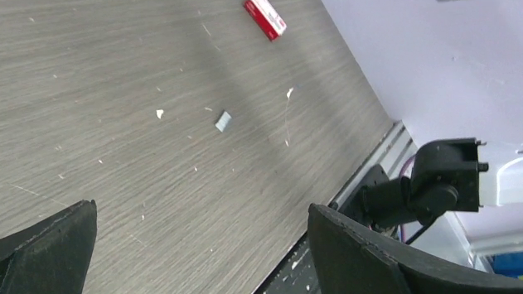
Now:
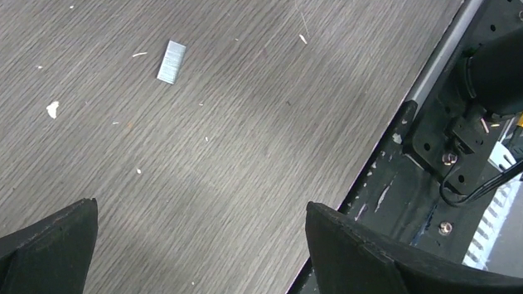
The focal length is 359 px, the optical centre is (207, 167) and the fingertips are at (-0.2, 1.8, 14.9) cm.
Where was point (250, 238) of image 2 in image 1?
[246, 237]
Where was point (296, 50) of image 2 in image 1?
[283, 146]
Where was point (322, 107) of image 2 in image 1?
[292, 182]
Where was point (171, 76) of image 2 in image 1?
[222, 127]
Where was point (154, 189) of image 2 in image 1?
[201, 183]
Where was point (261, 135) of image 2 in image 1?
[260, 181]
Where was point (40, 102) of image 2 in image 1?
[154, 106]
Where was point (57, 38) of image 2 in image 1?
[170, 79]
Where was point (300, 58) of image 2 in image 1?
[284, 151]
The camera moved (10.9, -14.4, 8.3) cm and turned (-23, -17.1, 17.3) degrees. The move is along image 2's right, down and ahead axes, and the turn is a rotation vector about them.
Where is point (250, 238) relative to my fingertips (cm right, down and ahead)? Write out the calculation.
Match in image 1: (246, 237)
Lens distortion: small
With the camera's turn undone = (246, 237) rotated by (23, 17.1, -17.3) degrees = (361, 58)
Parallax in y = 58 − 238 = -180 px
Pixels from centre = 58 − 167 = -109 px
Depth = (focal length × move down − pixels from centre × move ahead) ÷ parallax = (359 × (-14.4) − (-109) × 8.3) ÷ (-180) = (-5169.6 − (-904.7)) ÷ (-180) = -4264.9 ÷ (-180) = 23.7 cm
Right of the camera = (x − centre x) × depth ÷ focal length = (250 − 207) × 23.7 ÷ 359 = 2.8 cm
Down from the camera = (y − centre y) × depth ÷ focal length = (238 − 167) × 23.7 ÷ 359 = 4.7 cm
Offset = (right, down, depth) − fingertips = (2.8, 4.7, 23.7) − (-0.2, 1.8, 14.9) = (3.0, 2.9, 8.8) cm
Between the fingers? no
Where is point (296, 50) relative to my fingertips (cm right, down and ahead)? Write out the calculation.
Match in image 1: (283, 146)
Lens distortion: small
With the camera's turn undone = (283, 146) rotated by (23, 17.1, -17.3) degrees = (388, -71)
Parallax in y = -71 − 50 = -121 px
Pixels from centre = -71 − 167 = -238 px
Depth = (focal length × move down − pixels from centre × move ahead) ÷ parallax = (359 × (-14.4) − (-238) × 8.3) ÷ (-121) = (-5169.6 − (-1975.4)) ÷ (-121) = -3194.2 ÷ (-121) = 26.4 cm
Right of the camera = (x − centre x) × depth ÷ focal length = (296 − 207) × 26.4 ÷ 359 = 6.5 cm
Down from the camera = (y − centre y) × depth ÷ focal length = (50 − 167) × 26.4 ÷ 359 = -8.6 cm
Offset = (right, down, depth) − fingertips = (6.5, -8.6, 26.4) − (-0.2, 1.8, 14.9) = (6.7, -10.4, 11.5) cm
Between the fingers? no
